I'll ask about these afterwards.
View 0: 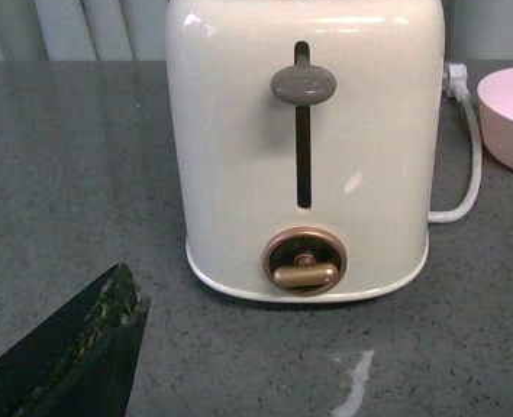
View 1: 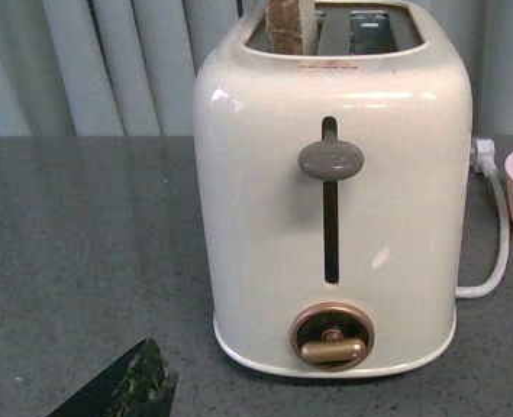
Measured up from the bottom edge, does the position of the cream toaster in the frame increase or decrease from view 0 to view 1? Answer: decrease
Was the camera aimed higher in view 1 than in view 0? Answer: yes
